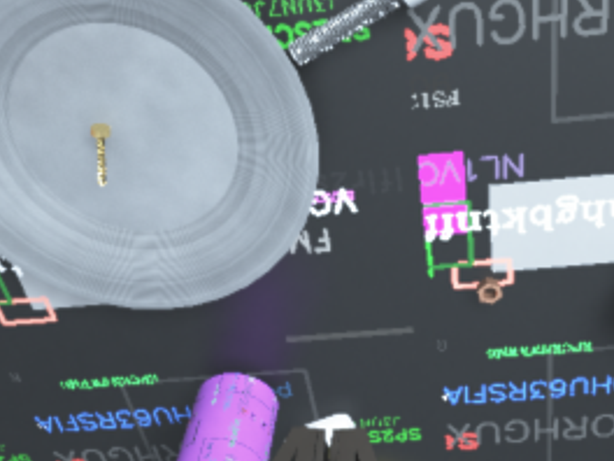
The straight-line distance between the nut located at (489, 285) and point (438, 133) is 98 mm.
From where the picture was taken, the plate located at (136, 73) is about 393 mm away.
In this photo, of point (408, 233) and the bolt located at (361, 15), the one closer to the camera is the bolt located at (361, 15).
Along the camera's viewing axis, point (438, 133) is 395 mm out.
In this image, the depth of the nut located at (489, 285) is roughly 434 mm.
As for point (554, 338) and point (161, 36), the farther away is point (554, 338).
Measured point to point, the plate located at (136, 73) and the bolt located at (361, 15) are 117 mm apart.
